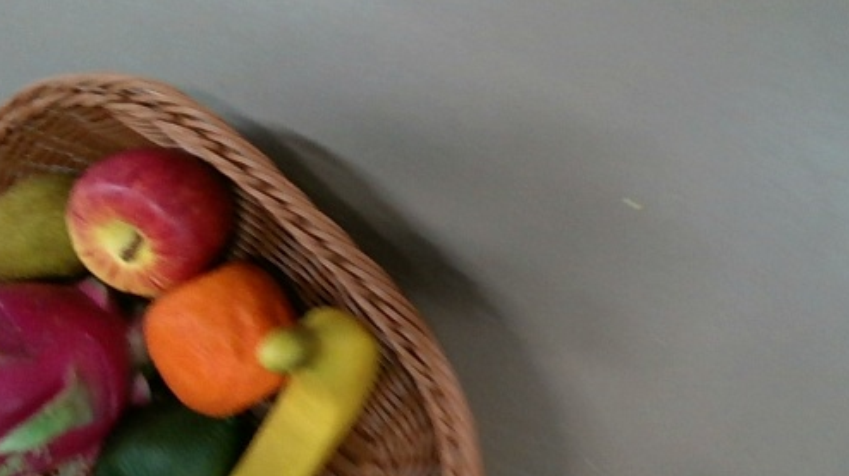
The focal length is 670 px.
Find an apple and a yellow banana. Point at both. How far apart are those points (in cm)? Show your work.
Apple: pixel (150, 210), depth ~ 30.8 cm
Yellow banana: pixel (332, 356), depth ~ 29.7 cm
Difference across the image ~ 11.0 cm
Depth difference = 30.8 - 29.7 = 1.1 cm
Total distance = sqrt(difference across the image**2 + depth difference**2) = sqrt(11.0**2 + 1.1**2) = 11.1 cm
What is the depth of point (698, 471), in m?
0.322
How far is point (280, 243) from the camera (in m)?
0.354
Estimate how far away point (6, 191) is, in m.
0.337
